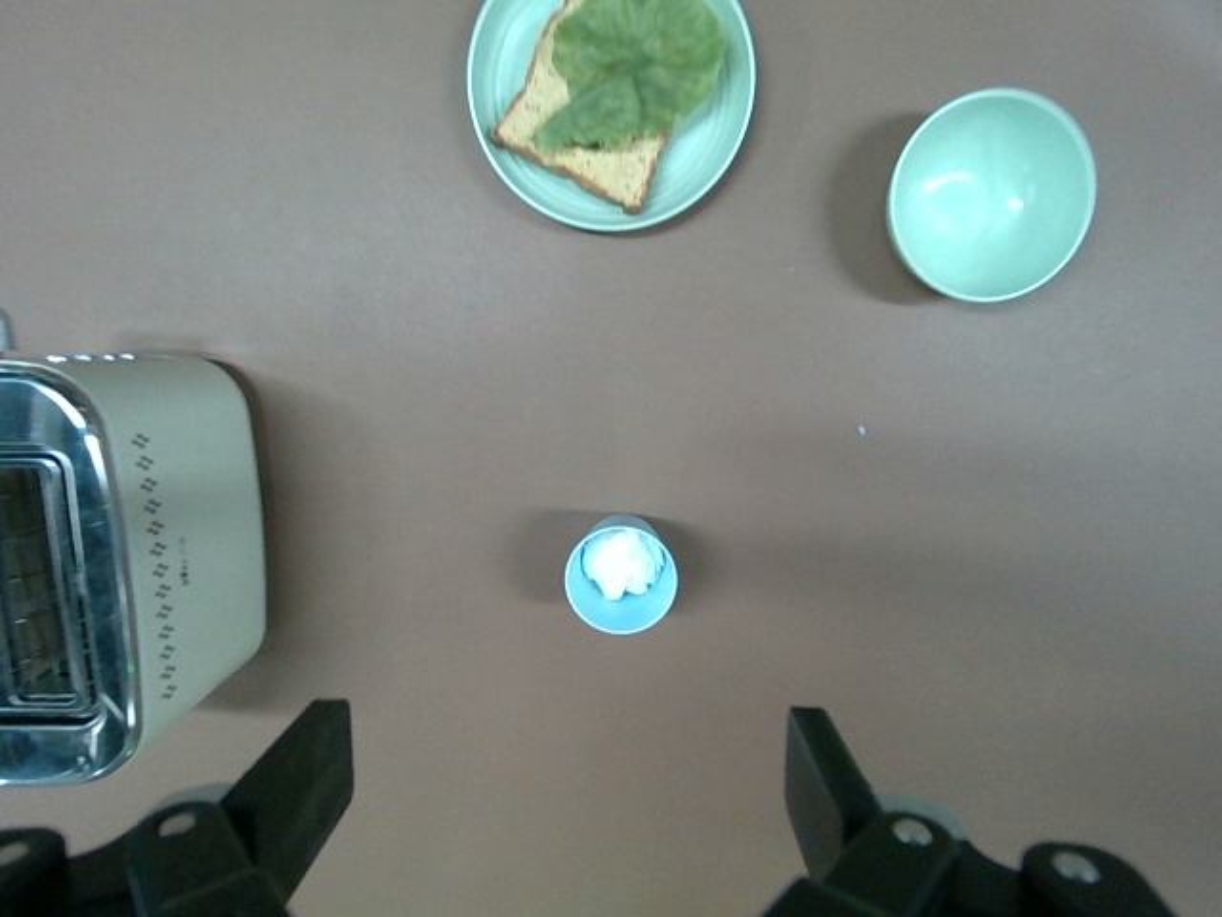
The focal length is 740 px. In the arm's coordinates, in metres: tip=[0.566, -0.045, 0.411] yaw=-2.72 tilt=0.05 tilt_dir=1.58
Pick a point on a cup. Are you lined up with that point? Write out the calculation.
Cup: pixel (625, 616)
Where the gripper would land: (614, 476)
Error right in the image: about 0.008 m
Error up in the image: about -0.093 m
Image right, in the arm's axes = (cos(yaw), sin(yaw)) = (cos(-2.72), sin(-2.72)) = (-0.912, -0.409)
Image up, in the arm's axes = (-sin(yaw), cos(yaw)) = (0.409, -0.912)
Move = error right * image right + error up * image up = 0.008 * (-0.912, -0.409) + (-0.093) * (0.409, -0.912) = (-0.045, 0.082) m
New position = tip + move = (0.566, -0.045) + (-0.045, 0.082) = (0.521, 0.037) m
Distance to move = sqrt((-0.045)^2 + 0.082^2) = 0.094 m
Lined up (within 0.02 m)? 0.094 >= 0.02, so no
